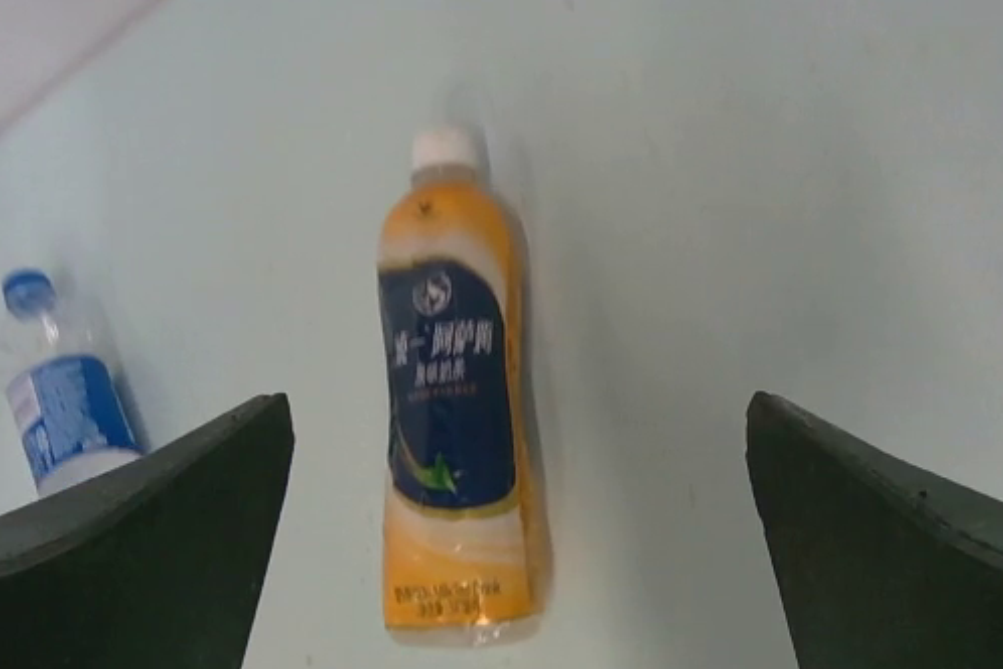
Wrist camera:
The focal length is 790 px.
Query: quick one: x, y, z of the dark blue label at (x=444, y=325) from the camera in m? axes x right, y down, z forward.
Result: (-0.032, 0.002, 0.320)
